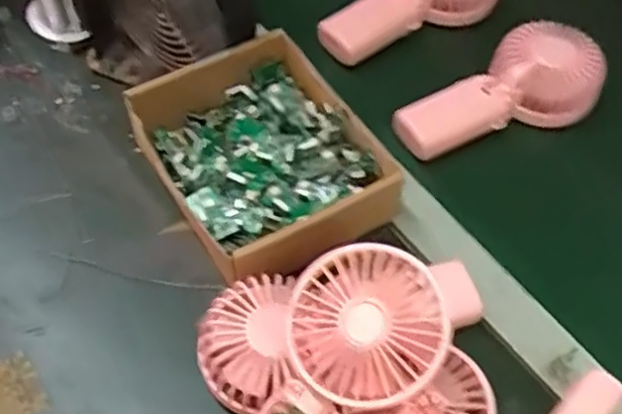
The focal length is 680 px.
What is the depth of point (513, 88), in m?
0.53
